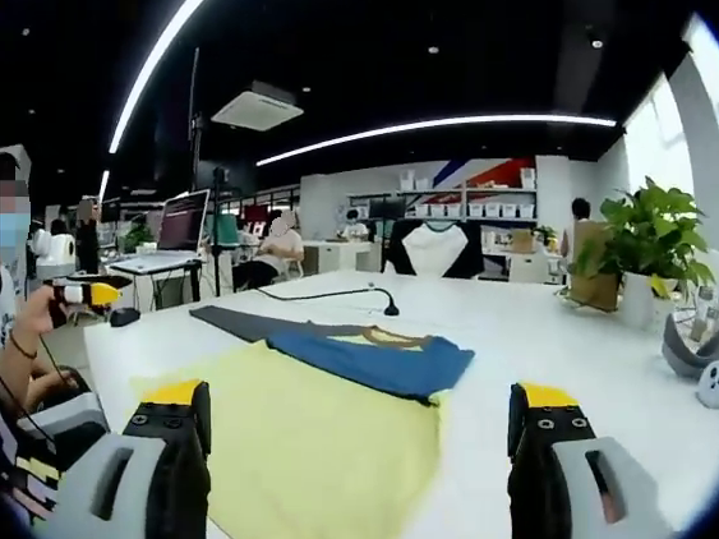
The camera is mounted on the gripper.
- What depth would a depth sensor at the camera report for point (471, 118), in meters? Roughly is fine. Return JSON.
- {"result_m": 3.1}
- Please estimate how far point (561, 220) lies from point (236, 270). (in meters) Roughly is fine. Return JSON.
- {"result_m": 5.2}
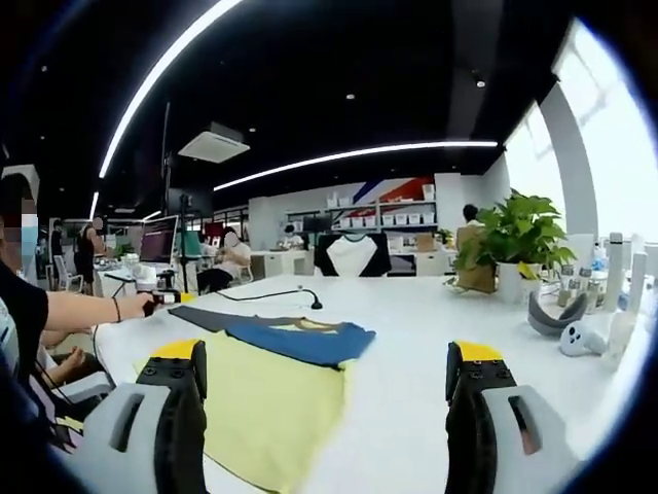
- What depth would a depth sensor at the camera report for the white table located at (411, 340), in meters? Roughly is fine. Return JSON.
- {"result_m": 0.4}
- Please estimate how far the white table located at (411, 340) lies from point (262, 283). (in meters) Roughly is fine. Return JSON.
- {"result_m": 0.9}
